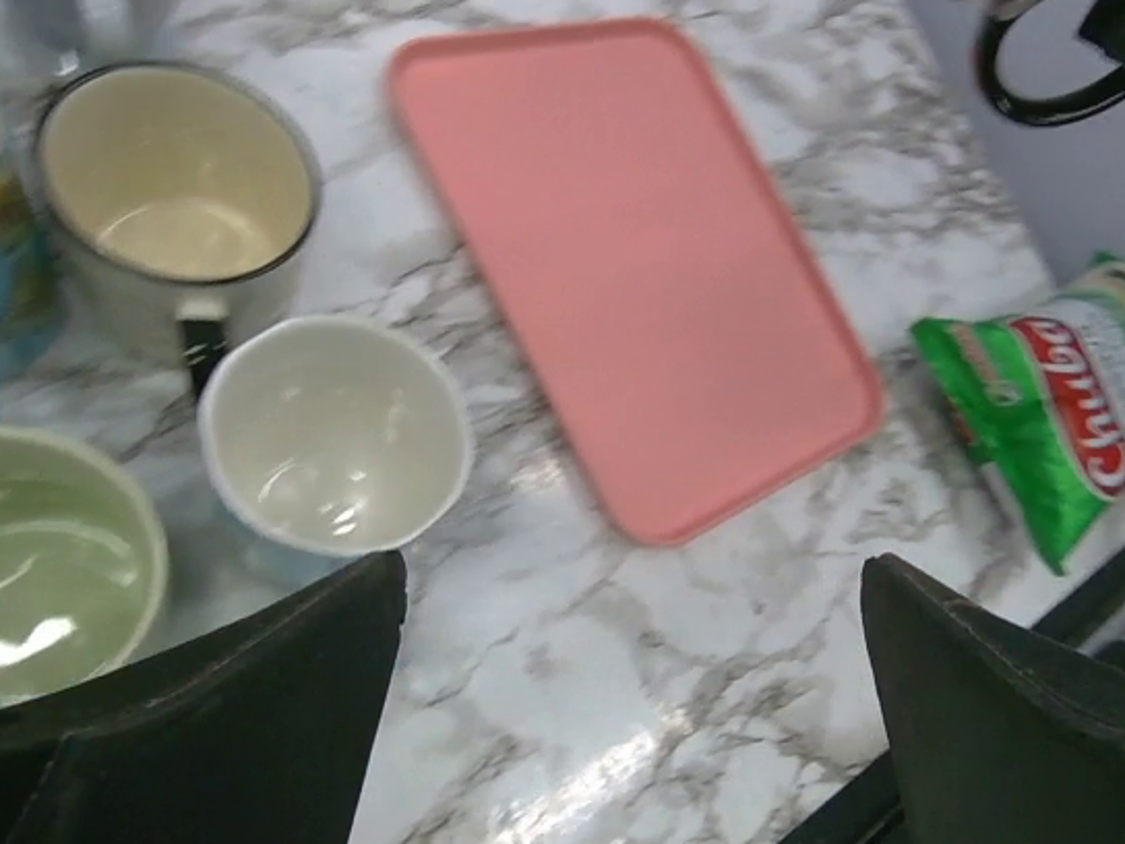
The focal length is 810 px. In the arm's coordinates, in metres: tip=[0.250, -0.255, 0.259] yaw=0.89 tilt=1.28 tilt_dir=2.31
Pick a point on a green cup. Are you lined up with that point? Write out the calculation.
Green cup: at (83, 545)
Spot straight below the gripper: (389, 694)
Gap right in the picture ≈ -0.122 m
Gap up in the picture ≈ 0.049 m
Picture right, in the arm's axes = (cos(yaw), sin(yaw)) = (cos(0.89), sin(0.89)) = (0.629, 0.777)
Picture up, in the arm's axes = (-sin(yaw), cos(yaw)) = (-0.777, 0.629)
Move = gap right × picture right + gap up × picture up = -0.122 × (0.629, 0.777) + 0.049 × (-0.777, 0.629) = (-0.115, -0.064) m
Target = tip + move = (0.250, -0.255) + (-0.115, -0.064) = (0.135, -0.319) m
Length of the move = √((-0.115)² + (-0.064)²) = 0.132 m
Lined up (within 0.02 m)? 0.132 ≥ 0.02, so no
